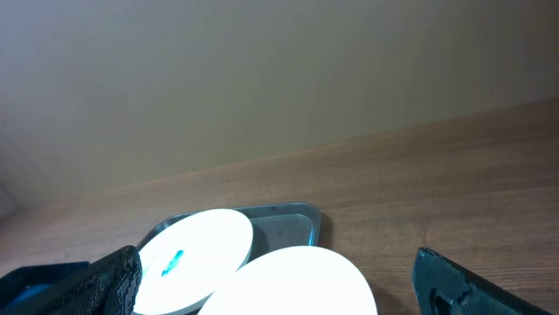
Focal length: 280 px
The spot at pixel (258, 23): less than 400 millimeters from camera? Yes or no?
No.

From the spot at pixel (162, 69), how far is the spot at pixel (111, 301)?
59.7 centimeters.

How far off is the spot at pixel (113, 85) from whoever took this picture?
63.2 centimeters.

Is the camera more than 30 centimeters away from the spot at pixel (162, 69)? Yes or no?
Yes.

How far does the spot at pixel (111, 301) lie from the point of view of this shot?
7.9 centimeters.

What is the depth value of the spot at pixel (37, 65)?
63.7 centimeters.

